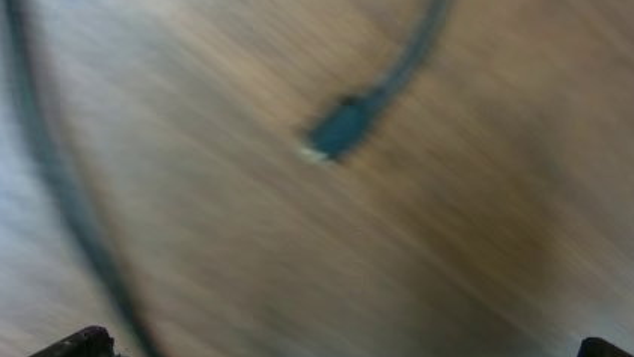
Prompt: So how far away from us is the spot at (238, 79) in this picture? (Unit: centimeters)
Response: 16.8 cm

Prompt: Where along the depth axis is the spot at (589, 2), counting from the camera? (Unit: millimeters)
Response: 167 mm

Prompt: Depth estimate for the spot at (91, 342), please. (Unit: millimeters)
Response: 89 mm

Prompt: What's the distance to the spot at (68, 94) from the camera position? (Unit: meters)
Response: 0.167 m

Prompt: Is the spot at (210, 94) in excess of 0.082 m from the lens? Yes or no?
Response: yes

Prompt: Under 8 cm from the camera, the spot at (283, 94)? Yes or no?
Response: no

